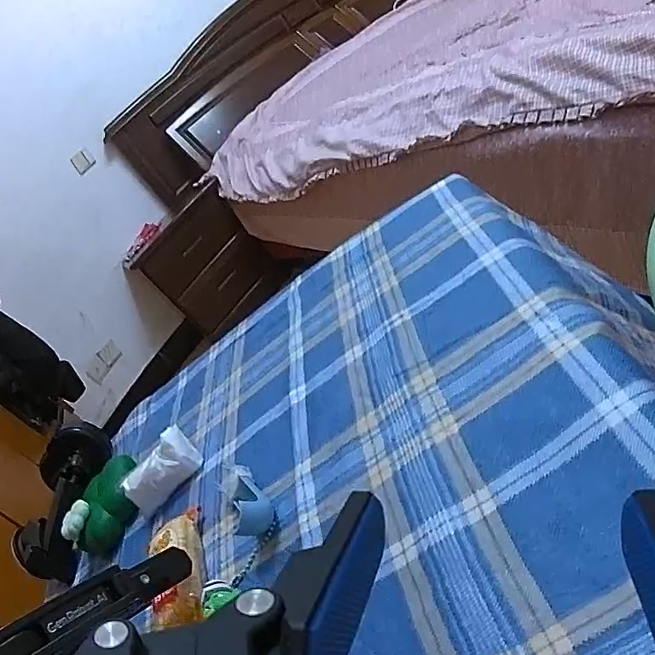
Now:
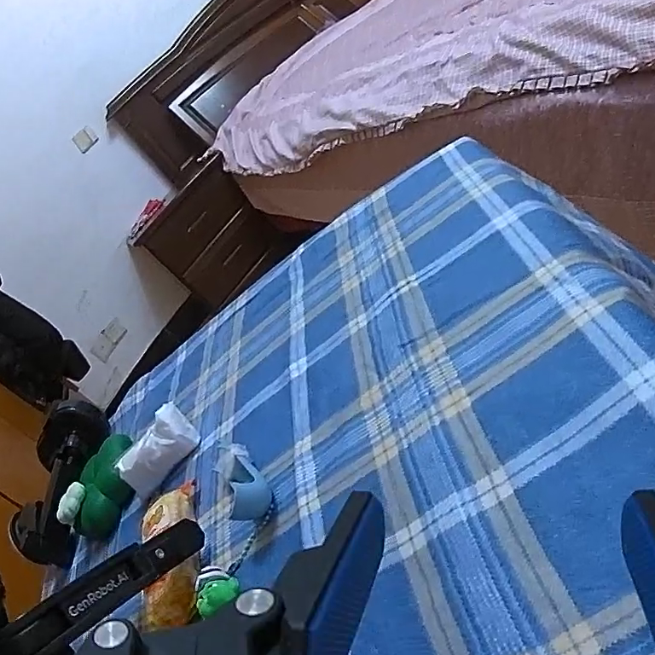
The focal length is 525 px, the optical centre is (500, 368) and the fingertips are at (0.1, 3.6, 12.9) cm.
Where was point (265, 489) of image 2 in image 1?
[267, 507]
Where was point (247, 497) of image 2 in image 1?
[250, 515]
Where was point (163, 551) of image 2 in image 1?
[148, 576]
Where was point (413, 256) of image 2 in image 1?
[405, 290]
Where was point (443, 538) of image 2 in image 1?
[433, 551]
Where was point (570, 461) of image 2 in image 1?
[547, 481]
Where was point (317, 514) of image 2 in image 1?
[317, 530]
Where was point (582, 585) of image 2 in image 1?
[558, 591]
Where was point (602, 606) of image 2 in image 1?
[574, 609]
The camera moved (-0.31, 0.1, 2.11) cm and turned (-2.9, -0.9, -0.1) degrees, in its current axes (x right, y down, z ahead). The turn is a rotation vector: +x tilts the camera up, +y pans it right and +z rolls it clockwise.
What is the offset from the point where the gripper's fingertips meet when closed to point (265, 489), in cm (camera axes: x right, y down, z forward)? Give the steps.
In image 1: (267, 507)
Lens distortion: too large to triangulate
Depth: about 24.0 cm
Right of the camera: about -11.8 cm
Down from the camera: about 6.0 cm
From the fingertips = (right, down, depth) - fingertips = (-11.8, 6.0, 24.0) - (0.1, 3.6, 12.9) = (-11.9, 2.4, 11.1) cm
Between the fingers? no
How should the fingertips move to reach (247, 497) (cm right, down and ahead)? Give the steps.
In image 1: (250, 515)
Lens distortion: too large to triangulate
Depth: about 23.2 cm
Right of the camera: about -12.5 cm
Down from the camera: about 6.4 cm
From the fingertips = (right, down, depth) - fingertips = (-12.5, 6.4, 23.2) - (0.1, 3.6, 12.9) = (-12.6, 2.8, 10.3) cm
Between the fingers? no
